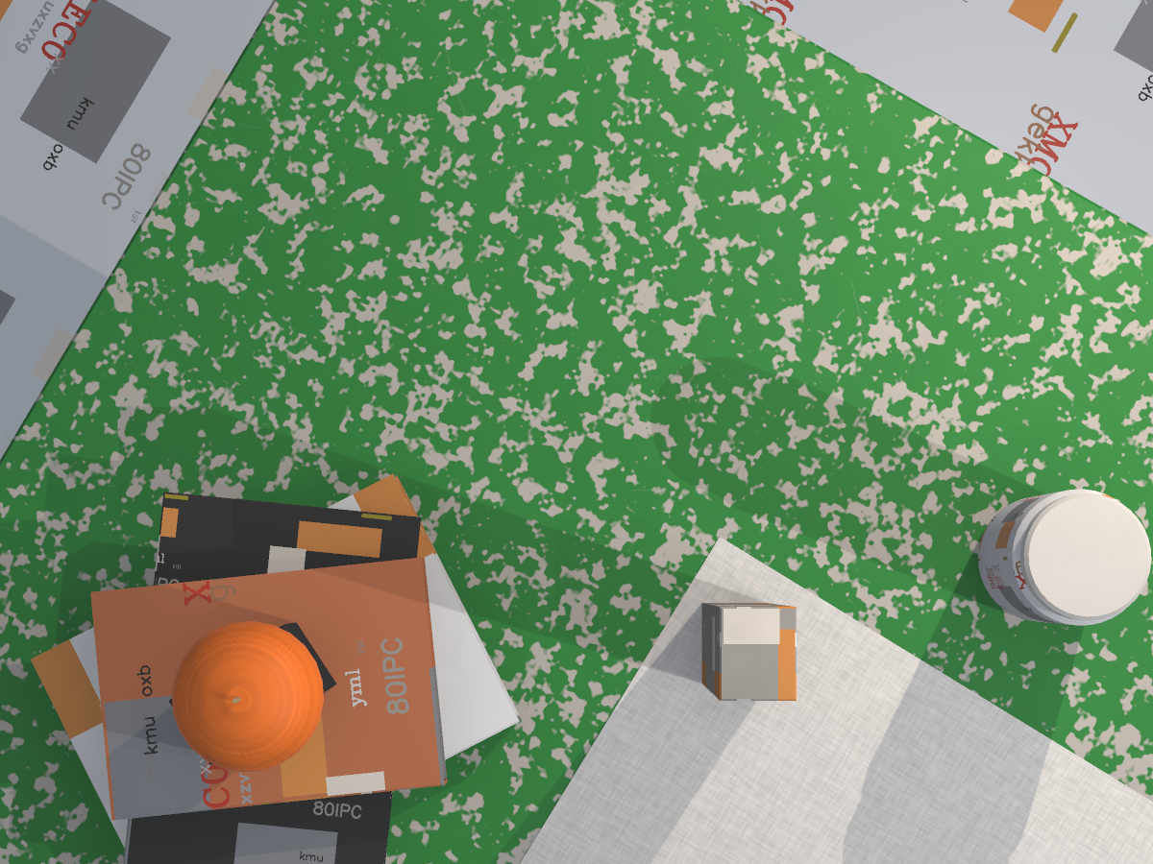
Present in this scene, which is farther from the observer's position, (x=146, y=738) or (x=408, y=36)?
(x=408, y=36)

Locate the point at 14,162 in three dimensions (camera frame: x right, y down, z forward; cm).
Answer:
(-46.5, -22.3, 204.1)

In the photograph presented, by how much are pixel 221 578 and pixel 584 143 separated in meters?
0.311

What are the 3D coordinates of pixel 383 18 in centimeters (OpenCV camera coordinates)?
(-10.7, -23.0, 137.2)

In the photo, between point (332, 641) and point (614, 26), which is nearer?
point (332, 641)

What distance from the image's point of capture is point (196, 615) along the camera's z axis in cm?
128.7

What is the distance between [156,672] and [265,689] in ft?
0.457

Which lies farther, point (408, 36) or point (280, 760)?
point (408, 36)

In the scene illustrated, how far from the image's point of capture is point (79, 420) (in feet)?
4.460

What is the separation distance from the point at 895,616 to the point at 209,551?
374mm

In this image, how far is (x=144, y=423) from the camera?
1359 millimetres

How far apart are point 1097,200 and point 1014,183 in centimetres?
69.8

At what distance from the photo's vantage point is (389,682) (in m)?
1.284

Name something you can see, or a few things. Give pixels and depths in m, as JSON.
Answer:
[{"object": "book", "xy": [359, 713], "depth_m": 1.284}, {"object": "box", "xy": [749, 651], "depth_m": 1.158}]

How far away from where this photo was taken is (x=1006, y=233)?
1362 mm

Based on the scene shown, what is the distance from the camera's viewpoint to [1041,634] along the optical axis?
134.9 cm

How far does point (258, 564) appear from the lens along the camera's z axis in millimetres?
1313

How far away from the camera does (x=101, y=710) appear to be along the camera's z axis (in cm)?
131.9
